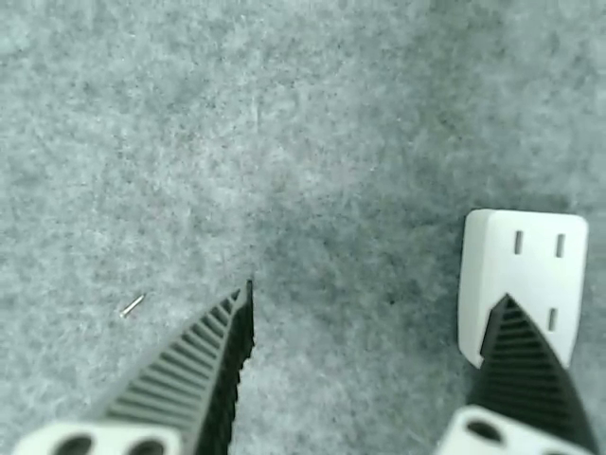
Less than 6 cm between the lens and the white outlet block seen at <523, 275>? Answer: Nope
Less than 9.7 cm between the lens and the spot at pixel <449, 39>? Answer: Nope
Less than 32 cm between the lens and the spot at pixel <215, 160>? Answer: Yep
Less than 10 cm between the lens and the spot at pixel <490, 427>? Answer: Yep
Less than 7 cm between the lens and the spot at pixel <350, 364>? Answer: Nope
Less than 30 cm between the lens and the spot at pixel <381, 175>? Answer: Yep
